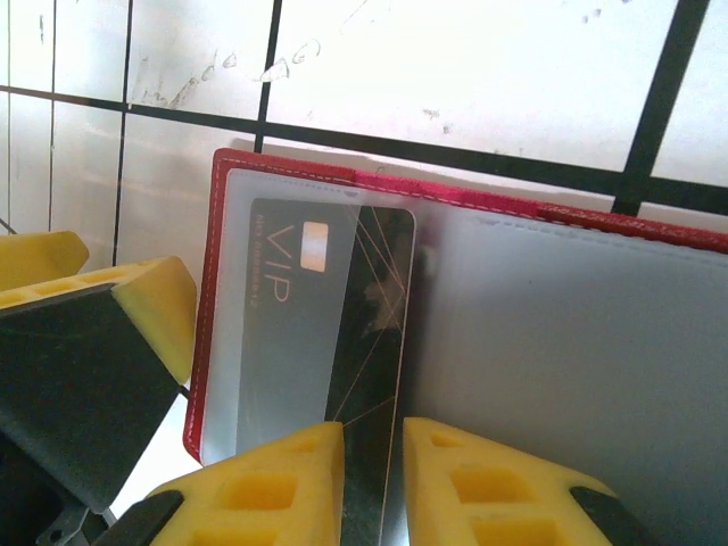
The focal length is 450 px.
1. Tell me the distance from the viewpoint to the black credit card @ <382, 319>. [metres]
0.094
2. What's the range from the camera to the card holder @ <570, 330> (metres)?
0.072
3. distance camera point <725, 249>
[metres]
0.061
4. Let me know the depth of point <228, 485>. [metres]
0.067
